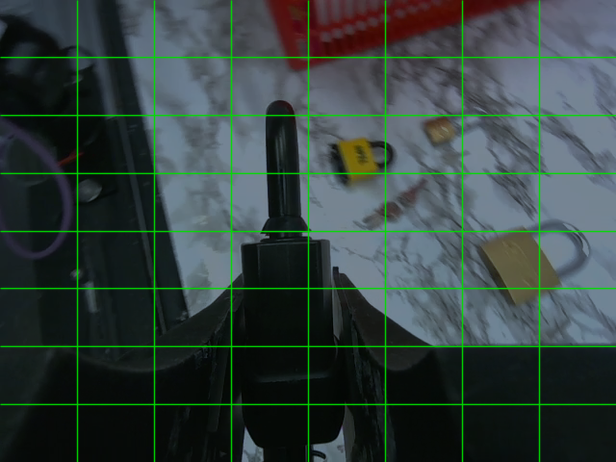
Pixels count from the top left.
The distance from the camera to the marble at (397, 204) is 42 cm.
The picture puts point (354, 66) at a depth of 48 cm.
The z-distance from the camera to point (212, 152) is 46 cm.
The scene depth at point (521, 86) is 45 cm.
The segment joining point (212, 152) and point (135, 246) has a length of 14 cm.
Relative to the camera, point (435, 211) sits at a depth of 41 cm.
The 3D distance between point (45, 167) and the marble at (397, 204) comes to 43 cm.
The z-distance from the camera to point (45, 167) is 47 cm.
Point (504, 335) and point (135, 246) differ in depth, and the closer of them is point (504, 335).
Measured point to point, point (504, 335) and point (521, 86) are 30 cm apart.
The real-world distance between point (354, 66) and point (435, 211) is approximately 22 cm.
